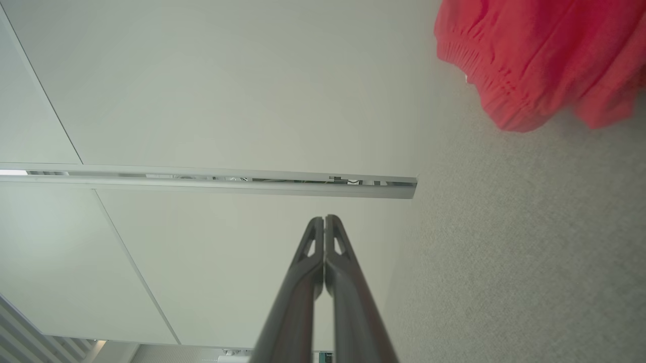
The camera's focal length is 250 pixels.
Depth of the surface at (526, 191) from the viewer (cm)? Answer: roughly 16.3 centimeters
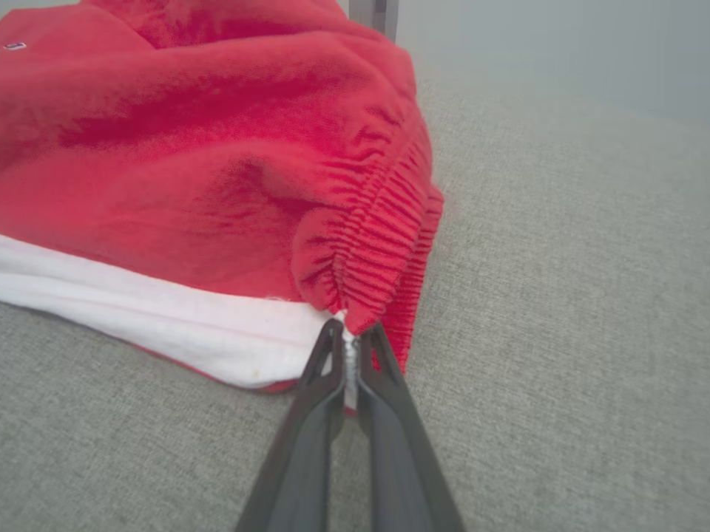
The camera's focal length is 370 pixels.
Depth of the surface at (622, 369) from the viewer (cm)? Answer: roughly 11.9 centimeters
